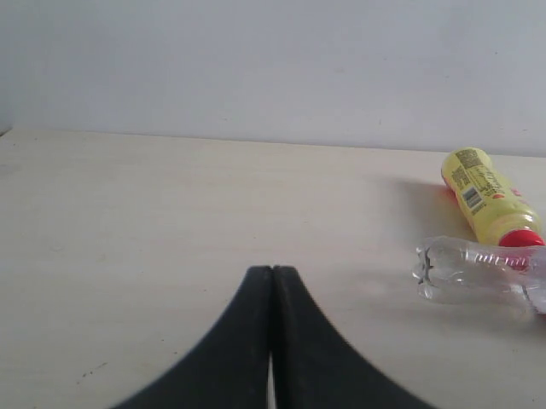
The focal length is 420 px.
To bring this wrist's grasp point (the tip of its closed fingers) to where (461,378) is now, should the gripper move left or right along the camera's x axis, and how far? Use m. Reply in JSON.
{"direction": "right", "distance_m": 0.145}

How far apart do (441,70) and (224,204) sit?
0.40m

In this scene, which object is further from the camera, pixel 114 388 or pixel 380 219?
pixel 380 219

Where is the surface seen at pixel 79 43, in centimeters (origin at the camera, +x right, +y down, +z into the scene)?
(-27.5, -20.5, 60.8)

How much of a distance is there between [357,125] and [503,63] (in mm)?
234

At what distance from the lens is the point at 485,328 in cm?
37.3

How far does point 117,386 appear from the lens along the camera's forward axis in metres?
0.30

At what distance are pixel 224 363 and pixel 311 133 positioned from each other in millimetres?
643

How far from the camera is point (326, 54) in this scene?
24.72 inches

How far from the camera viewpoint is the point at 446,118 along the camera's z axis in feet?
2.27

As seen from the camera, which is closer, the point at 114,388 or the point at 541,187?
the point at 114,388

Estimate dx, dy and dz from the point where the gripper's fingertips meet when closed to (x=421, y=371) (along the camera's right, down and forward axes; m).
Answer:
(0.115, 0.113, 0.212)

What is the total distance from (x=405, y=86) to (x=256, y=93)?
9.19 inches

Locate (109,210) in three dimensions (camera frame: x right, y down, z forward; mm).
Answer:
(-189, 30, 494)

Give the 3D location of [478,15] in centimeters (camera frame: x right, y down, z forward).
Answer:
(29.5, -24.3, 60.6)

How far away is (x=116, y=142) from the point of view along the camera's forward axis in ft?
2.15

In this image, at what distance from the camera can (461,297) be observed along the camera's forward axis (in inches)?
15.44

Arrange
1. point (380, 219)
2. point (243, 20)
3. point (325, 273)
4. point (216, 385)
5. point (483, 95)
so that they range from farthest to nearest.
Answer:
point (483, 95) > point (243, 20) > point (380, 219) > point (325, 273) > point (216, 385)

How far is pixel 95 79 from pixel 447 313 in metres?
0.57

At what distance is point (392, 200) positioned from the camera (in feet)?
1.83

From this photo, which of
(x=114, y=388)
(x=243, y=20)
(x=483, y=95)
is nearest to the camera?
(x=114, y=388)

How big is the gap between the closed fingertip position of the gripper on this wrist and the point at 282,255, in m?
0.33

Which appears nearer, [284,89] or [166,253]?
[166,253]

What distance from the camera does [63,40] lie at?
606 mm

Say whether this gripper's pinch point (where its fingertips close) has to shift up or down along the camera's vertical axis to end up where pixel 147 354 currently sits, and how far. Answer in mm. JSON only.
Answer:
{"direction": "down", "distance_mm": 99}

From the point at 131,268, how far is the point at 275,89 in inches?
14.37

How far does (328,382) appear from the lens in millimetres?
65
